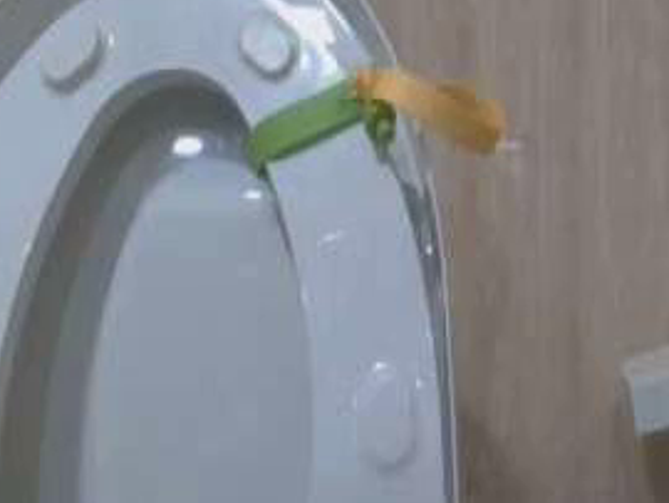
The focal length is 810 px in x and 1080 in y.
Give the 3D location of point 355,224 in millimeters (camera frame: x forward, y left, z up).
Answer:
(528, -16, 12)

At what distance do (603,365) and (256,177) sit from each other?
0.361 meters

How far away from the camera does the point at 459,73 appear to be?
780mm

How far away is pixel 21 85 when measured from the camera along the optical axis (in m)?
0.611

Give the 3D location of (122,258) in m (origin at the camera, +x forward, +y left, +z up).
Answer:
(0.599, 0.139, -0.006)

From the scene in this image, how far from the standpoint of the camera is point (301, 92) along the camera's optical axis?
1.858 feet

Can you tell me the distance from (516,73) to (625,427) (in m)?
0.279

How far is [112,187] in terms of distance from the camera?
0.601 meters

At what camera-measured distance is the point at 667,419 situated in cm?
68.0

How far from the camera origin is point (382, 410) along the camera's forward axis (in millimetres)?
482

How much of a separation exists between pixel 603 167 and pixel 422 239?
0.301 metres

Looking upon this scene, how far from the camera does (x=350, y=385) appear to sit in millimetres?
493

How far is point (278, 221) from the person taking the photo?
601 mm

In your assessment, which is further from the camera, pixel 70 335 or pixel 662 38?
pixel 662 38

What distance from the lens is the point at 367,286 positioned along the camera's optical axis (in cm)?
51.3

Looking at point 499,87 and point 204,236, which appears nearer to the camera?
point 204,236

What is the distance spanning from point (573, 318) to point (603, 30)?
0.680 ft

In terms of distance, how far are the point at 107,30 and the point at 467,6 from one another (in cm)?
32.9

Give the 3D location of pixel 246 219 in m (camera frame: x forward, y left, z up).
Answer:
(0.602, 0.058, 0.015)

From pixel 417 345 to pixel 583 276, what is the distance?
0.319m
